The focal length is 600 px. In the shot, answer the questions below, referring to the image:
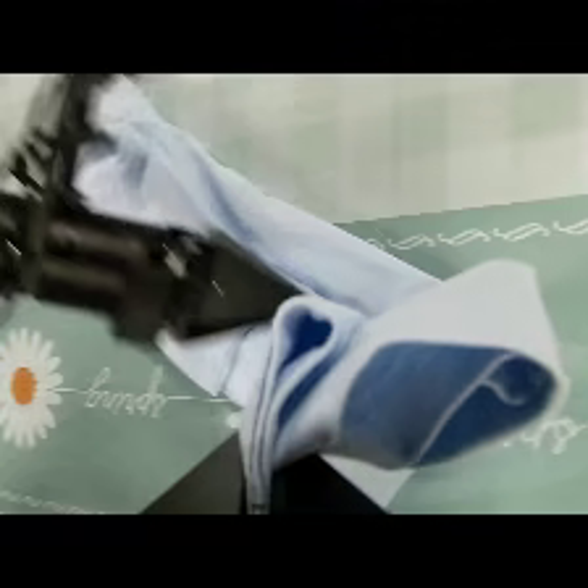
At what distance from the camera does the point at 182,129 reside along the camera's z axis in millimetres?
517

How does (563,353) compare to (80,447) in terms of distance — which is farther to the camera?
(80,447)

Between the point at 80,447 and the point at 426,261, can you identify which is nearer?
the point at 426,261

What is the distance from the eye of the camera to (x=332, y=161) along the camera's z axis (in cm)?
44.0

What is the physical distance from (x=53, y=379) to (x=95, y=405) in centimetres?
6.4

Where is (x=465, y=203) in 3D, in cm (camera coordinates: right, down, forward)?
(13.5, -7.9, 38.7)

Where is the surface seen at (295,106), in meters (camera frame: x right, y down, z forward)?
(0.031, -0.169, 0.460)

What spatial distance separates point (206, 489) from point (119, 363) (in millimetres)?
414

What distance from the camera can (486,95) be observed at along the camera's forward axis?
38.4 cm

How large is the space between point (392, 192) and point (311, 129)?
0.09m

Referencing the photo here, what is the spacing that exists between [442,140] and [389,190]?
46mm

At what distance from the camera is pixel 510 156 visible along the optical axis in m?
0.37

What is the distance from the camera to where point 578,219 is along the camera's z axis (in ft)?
1.15

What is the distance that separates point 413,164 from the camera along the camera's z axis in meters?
0.41

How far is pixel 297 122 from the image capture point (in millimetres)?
457

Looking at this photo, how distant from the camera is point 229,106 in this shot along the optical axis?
49.3 cm

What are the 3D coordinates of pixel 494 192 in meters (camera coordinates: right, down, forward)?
(0.150, -0.084, 0.378)

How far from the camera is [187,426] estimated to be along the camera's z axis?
1.627 feet

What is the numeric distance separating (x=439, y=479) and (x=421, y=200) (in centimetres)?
18.3

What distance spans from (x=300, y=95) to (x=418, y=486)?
296 millimetres
